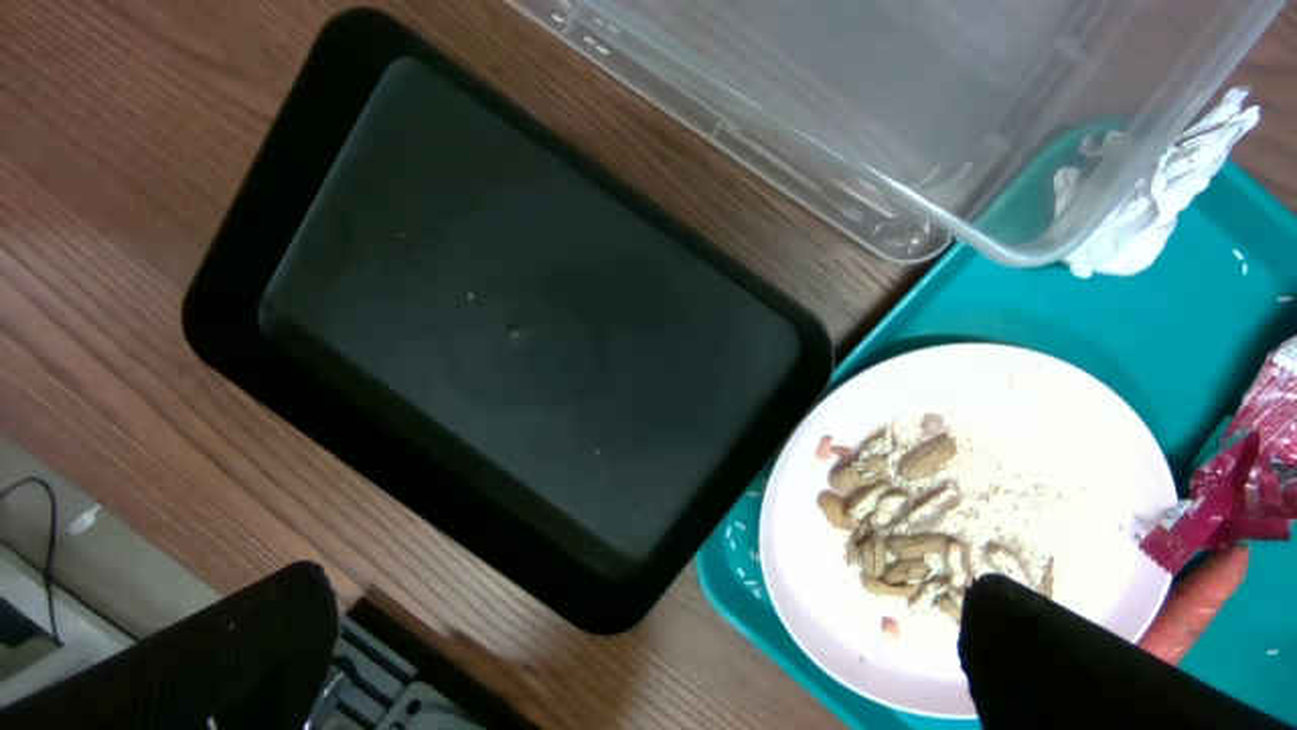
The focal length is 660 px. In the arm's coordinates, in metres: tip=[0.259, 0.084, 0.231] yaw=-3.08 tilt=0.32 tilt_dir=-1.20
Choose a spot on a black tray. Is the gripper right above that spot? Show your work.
Black tray: pixel (452, 301)
Going straight down, the gripper lands at: (698, 363)
Offset right in the image ≈ -0.125 m
Offset up in the image ≈ 0.030 m
Image right, in the arm's axes = (cos(yaw), sin(yaw)) = (cos(-3.08), sin(-3.08)) = (-0.998, -0.062)
Image up, in the arm's axes = (-sin(yaw), cos(yaw)) = (0.062, -0.998)
Move = offset right * image right + offset up * image up = -0.125 * (-0.998, -0.062) + 0.030 * (0.062, -0.998) = (0.127, -0.022) m
Goal = tip + move = (0.259, 0.084) + (0.127, -0.022) = (0.386, 0.062) m
Distance to move = sqrt(0.127^2 + (-0.022)^2) = 0.129 m
Lined up (within 0.02 m)? 0.129 >= 0.02, so no
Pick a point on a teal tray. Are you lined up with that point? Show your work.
Teal tray: pixel (1172, 331)
Going straight down, the gripper lands at: (698, 363)
Offset right in the image ≈ 0.217 m
Offset up in the image ≈ 0.021 m
Image right, in the arm's axes = (cos(yaw), sin(yaw)) = (cos(-3.08), sin(-3.08)) = (-0.998, -0.062)
Image up, in the arm's axes = (-sin(yaw), cos(yaw)) = (0.062, -0.998)
Move = offset right * image right + offset up * image up = 0.217 * (-0.998, -0.062) + 0.021 * (0.062, -0.998) = (-0.215, -0.034) m
Goal = tip + move = (0.259, 0.084) + (-0.215, -0.034) = (0.044, 0.050) m
Distance to move = sqrt((-0.215)^2 + (-0.034)^2) = 0.218 m
Lined up (within 0.02 m)? 0.218 >= 0.02, so no
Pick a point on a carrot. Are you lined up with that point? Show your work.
Carrot: pixel (1200, 597)
Going straight down, the gripper lands at: (698, 363)
Offset right in the image ≈ 0.234 m
Offset up in the image ≈ -0.102 m
Image right, in the arm's axes = (cos(yaw), sin(yaw)) = (cos(-3.08), sin(-3.08)) = (-0.998, -0.062)
Image up, in the arm's axes = (-sin(yaw), cos(yaw)) = (0.062, -0.998)
Move = offset right * image right + offset up * image up = 0.234 * (-0.998, -0.062) + (-0.102) * (0.062, -0.998) = (-0.240, 0.087) m
Goal = tip + move = (0.259, 0.084) + (-0.240, 0.087) = (0.019, 0.171) m
Distance to move = sqrt((-0.240)^2 + 0.087^2) = 0.255 m
Lined up (within 0.02 m)? 0.255 >= 0.02, so no
